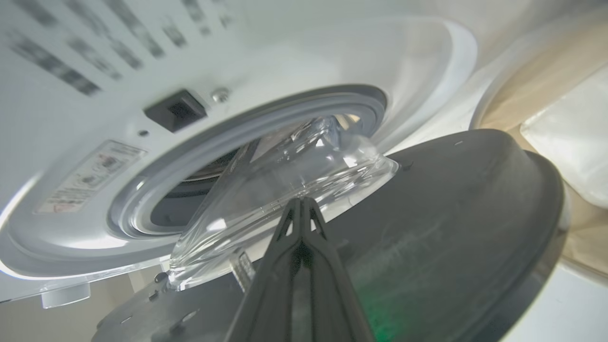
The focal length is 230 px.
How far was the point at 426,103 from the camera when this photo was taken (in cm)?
25.7

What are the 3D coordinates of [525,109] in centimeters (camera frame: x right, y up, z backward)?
(24.8, 6.8, -25.2)

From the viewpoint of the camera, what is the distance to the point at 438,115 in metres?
0.295

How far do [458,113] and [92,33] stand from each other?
347 millimetres

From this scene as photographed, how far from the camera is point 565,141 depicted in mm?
284

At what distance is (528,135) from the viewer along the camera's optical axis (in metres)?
0.310

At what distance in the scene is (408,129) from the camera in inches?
12.92

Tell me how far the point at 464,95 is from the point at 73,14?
29.8 centimetres

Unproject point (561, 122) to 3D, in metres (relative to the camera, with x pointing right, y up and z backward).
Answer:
(0.327, 0.061, -0.281)

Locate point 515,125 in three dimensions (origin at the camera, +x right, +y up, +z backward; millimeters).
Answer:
(265, 57, -283)

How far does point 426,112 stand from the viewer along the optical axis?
0.282m

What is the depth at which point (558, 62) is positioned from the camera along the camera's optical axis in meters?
0.185

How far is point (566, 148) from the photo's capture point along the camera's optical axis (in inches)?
11.20

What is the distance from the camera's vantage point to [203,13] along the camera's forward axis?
0.205ft
